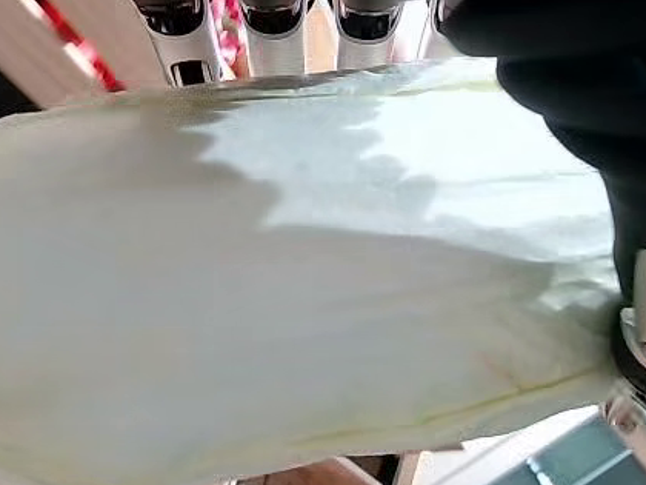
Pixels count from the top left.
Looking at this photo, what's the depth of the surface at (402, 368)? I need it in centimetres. ~10.2 centimetres
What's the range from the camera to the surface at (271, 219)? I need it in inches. ~4.5 inches
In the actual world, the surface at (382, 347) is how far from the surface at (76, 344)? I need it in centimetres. ~6.5 centimetres
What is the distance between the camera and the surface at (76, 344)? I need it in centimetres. ~10.2 centimetres
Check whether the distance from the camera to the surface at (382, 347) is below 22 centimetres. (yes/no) yes
